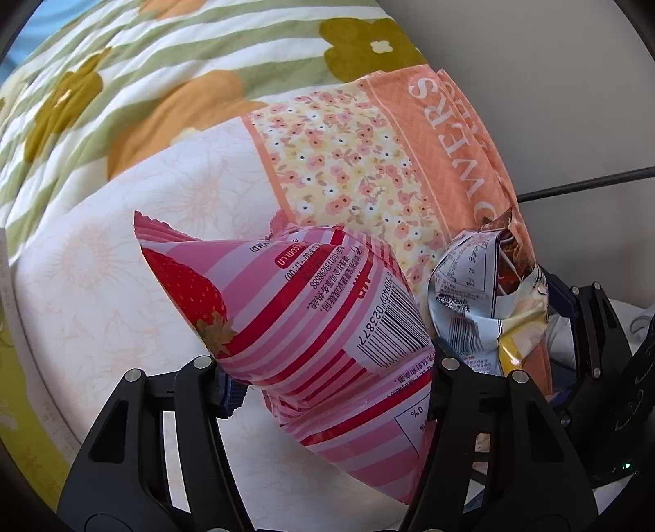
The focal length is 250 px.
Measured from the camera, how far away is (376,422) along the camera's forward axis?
0.224ft

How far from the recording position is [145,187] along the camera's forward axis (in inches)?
5.42

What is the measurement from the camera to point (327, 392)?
7.3 centimetres

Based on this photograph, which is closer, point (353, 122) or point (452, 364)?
point (452, 364)

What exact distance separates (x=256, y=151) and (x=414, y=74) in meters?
0.172

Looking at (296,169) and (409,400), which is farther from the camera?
(296,169)

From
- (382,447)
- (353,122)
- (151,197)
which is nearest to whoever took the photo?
(382,447)

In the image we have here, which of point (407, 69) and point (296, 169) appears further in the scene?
point (407, 69)

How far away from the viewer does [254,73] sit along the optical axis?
353 millimetres

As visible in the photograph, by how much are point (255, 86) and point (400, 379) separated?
46.0 centimetres

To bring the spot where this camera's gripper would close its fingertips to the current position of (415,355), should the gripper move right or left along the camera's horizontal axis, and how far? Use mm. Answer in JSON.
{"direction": "right", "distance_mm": 30}

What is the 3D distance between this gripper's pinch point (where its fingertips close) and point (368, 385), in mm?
60

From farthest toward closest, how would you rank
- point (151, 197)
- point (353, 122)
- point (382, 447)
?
point (353, 122), point (151, 197), point (382, 447)

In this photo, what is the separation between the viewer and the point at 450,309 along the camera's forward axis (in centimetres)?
13.2

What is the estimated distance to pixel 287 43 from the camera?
368 millimetres

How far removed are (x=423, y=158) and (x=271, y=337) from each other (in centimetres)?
19.4

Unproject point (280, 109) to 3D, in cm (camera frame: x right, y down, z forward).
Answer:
(-3.7, -11.4, 17.6)

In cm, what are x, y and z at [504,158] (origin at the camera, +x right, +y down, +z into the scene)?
(45.6, -24.3, 49.9)

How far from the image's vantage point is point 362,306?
7.4 cm

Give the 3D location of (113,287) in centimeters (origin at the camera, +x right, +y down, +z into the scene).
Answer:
(-14.5, 2.3, 12.4)

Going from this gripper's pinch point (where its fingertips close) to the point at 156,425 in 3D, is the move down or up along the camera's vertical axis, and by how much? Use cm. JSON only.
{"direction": "down", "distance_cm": 2.3}

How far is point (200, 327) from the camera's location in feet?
0.221

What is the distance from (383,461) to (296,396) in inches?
1.69

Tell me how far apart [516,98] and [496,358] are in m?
0.616

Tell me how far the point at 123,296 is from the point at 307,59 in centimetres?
47.9

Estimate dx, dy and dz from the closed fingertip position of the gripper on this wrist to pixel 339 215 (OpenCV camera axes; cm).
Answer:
(0.9, -6.0, 4.0)

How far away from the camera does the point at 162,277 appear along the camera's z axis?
64 mm
